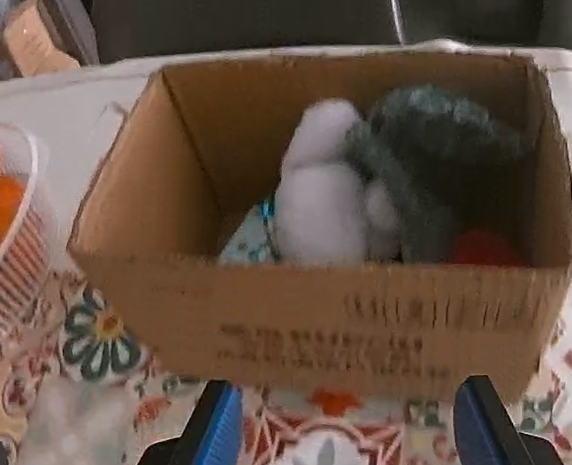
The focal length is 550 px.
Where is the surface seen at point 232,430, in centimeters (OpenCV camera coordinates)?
(-1.2, 4.2, 11.2)

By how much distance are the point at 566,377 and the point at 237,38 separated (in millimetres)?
484

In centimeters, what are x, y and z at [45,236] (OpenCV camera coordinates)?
(-21.0, 0.2, 44.8)

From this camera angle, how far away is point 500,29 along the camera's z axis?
62.57 inches

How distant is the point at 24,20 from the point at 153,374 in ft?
5.085

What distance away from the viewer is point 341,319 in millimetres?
240

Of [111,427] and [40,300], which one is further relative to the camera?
[40,300]

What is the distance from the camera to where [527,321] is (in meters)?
0.213

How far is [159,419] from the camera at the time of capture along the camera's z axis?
35.6 cm

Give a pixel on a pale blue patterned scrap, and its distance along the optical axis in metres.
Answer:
[247,243], 0.371 metres

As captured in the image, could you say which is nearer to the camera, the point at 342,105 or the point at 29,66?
the point at 342,105

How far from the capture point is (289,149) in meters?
0.332

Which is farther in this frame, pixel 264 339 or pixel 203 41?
pixel 203 41

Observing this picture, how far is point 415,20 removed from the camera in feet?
5.841

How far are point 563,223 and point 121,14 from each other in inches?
22.75

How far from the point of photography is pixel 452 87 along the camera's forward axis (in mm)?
296

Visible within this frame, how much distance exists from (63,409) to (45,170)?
0.277 meters

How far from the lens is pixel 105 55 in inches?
25.55
